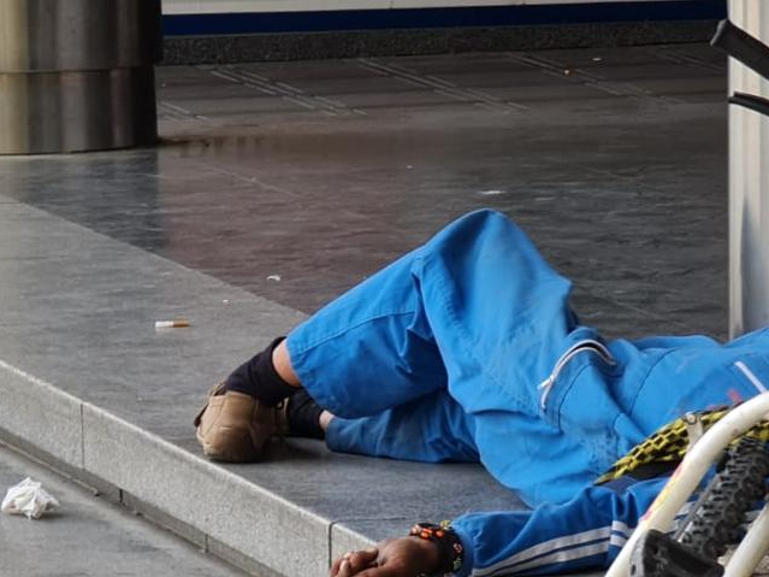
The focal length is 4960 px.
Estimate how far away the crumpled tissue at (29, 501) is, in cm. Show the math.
Edges: (0, 504), (59, 504)
Real size ≈ 14.1 cm
Size in the image = 59 - 0 = 59 px
Depth = focal length · real size / size in the image = 4960 · 14.1 / 59 = 1185.4 cm
